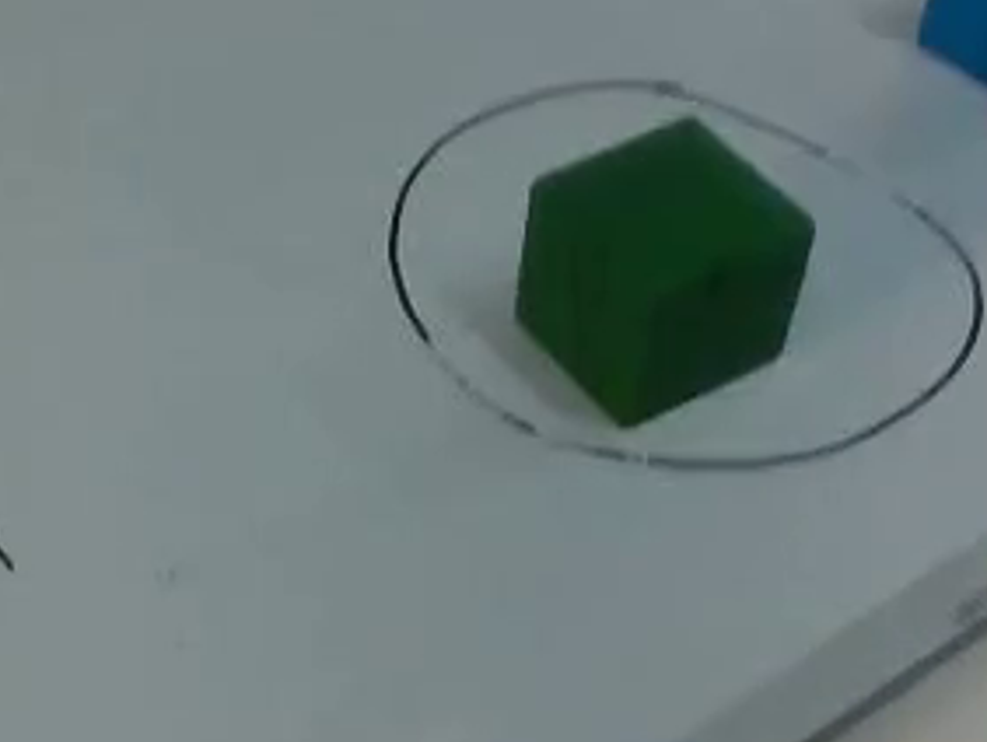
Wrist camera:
Tell me if the green cube seen at (663, 257) is wider than 0.041 m. -> yes
I want to know how far the circle seen at (890, 320) is from the camera. -> 0.557 m
